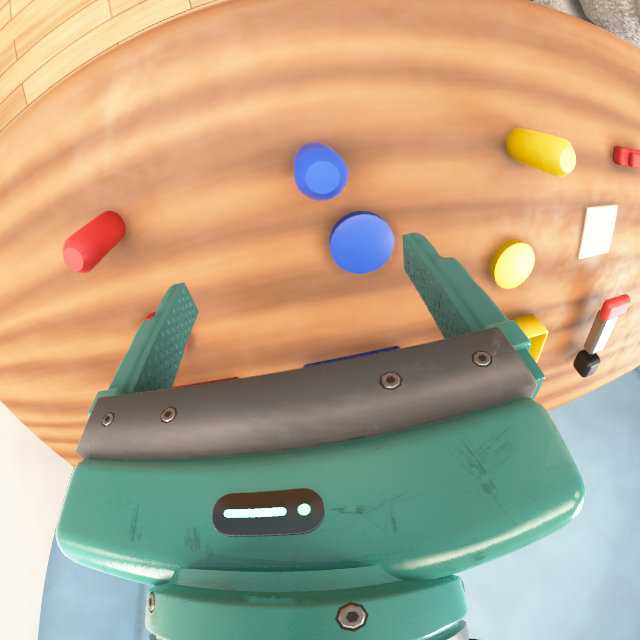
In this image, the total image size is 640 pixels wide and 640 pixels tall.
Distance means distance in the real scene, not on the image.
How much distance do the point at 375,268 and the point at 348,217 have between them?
0.042m

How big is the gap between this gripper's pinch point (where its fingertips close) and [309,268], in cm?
6.8

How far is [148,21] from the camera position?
0.508 meters

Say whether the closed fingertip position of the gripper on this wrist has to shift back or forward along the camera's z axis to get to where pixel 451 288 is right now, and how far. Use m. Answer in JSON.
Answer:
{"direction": "back", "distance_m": 0.049}

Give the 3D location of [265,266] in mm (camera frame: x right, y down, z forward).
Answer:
(-38, -38, 213)

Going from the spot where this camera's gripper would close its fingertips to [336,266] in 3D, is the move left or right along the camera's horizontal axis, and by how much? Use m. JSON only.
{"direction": "right", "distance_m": 0.025}

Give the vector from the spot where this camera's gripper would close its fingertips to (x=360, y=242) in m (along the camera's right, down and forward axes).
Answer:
(0.040, -0.028, 0.046)

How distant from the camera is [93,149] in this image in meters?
0.143

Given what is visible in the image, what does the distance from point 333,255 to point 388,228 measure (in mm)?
41

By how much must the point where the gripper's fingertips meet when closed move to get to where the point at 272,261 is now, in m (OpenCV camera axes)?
(-0.020, -0.018, 0.061)

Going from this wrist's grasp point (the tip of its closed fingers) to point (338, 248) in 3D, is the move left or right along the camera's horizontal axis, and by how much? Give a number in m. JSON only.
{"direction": "right", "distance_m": 0.025}

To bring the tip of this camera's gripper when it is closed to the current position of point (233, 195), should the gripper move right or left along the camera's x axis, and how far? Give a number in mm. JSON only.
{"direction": "left", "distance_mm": 42}

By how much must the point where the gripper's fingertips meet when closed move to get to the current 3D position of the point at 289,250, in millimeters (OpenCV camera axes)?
(-8, -25, 57)

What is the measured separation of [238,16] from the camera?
109 millimetres

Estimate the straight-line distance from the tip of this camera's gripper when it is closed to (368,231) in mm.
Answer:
70

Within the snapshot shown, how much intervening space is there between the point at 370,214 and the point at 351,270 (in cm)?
4.2

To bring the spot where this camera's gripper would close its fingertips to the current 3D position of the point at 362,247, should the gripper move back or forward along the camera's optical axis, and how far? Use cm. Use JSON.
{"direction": "forward", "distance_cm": 4.9}

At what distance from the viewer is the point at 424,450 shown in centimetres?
4.6

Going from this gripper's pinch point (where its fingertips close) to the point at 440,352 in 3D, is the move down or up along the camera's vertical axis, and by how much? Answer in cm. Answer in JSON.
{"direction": "down", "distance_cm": 3.0}

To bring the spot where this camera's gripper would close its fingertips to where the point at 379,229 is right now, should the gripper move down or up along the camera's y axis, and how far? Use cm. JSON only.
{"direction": "up", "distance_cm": 3.6}
